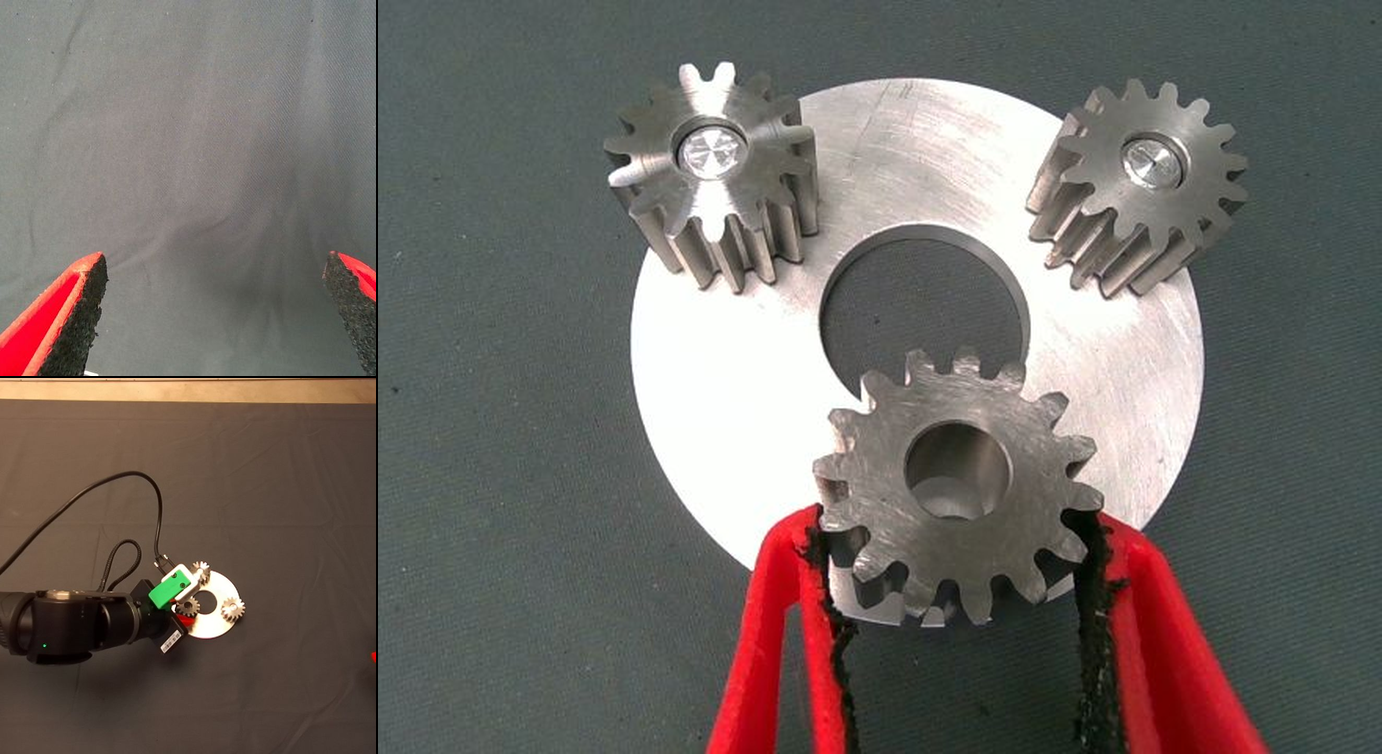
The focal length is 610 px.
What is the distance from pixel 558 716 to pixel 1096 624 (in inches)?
5.05

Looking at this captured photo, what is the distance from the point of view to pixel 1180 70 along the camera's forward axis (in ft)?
0.630

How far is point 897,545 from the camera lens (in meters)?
0.082

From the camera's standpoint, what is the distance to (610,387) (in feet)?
0.505

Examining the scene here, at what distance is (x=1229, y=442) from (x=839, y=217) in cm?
12.0

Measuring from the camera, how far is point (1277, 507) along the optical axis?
15.9 cm

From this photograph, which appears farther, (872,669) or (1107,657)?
(872,669)

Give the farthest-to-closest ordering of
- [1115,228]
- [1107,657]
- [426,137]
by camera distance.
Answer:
[426,137] > [1115,228] > [1107,657]

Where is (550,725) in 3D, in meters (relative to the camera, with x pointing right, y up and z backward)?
(-0.078, -0.078, -0.138)

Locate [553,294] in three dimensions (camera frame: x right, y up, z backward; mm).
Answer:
(-89, 23, -159)

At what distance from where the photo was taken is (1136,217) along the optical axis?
136 mm

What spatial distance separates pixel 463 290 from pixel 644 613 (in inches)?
3.82

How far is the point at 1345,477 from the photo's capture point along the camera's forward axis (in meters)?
0.162

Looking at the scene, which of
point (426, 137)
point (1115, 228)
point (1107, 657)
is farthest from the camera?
point (426, 137)

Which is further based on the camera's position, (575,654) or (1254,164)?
(1254,164)

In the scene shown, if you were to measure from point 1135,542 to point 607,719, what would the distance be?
126 mm

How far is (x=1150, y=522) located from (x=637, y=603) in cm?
12.9

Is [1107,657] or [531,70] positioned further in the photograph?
[531,70]

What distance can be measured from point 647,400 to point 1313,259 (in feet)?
0.623

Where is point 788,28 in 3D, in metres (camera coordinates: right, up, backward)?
(-0.031, 0.108, -0.185)

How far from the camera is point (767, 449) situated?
0.147 m

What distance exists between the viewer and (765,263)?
0.478ft

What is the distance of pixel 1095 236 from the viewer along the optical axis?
0.477 ft
